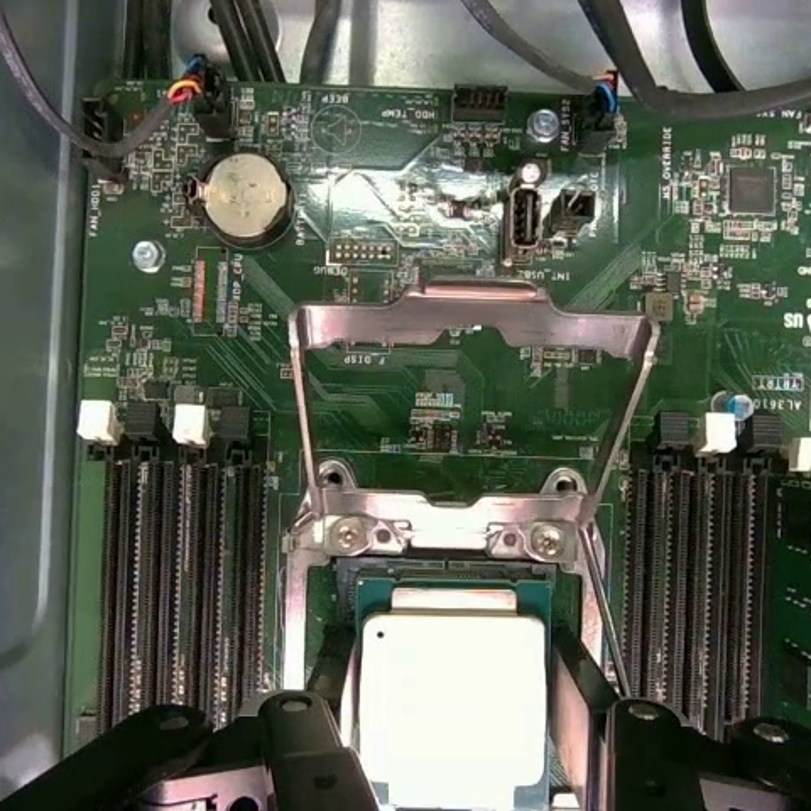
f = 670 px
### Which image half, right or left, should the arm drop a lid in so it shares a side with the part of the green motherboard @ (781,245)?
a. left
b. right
b

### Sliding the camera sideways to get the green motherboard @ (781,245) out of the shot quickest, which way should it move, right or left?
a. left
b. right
a

